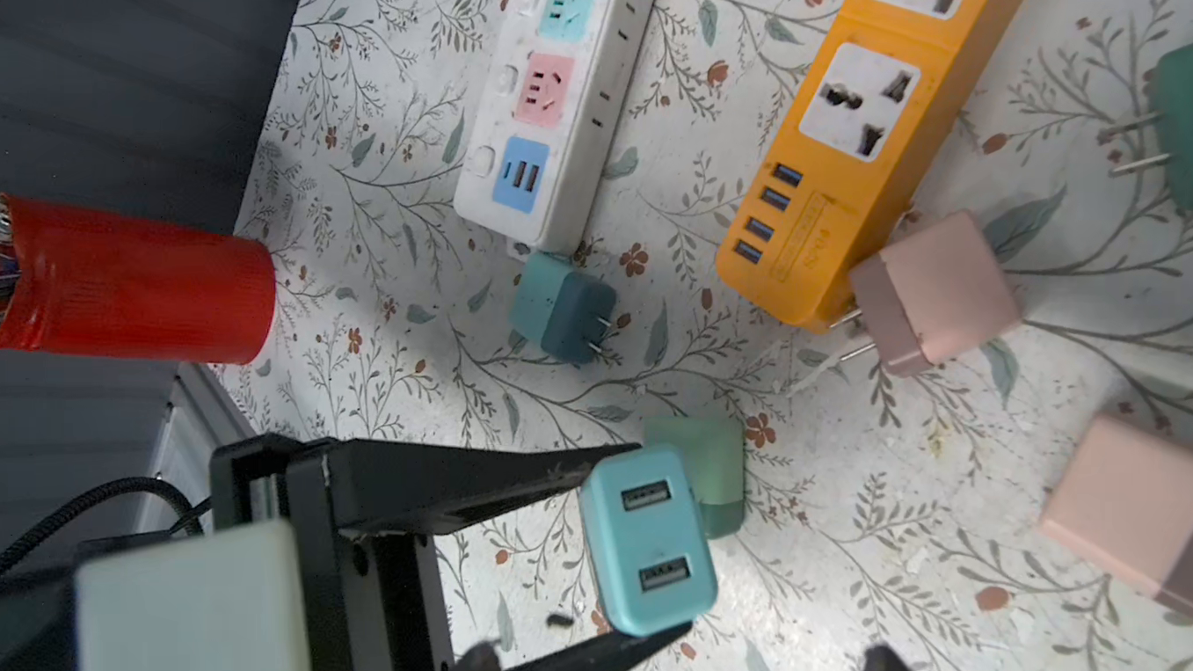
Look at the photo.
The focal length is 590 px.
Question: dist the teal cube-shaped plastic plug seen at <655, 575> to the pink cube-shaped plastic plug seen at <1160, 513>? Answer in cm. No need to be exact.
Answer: 14

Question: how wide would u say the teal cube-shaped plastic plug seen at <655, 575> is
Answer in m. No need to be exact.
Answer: 0.03

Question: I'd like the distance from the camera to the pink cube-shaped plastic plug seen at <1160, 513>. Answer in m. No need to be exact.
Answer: 0.17

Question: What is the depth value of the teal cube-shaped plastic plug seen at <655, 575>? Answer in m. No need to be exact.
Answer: 0.14

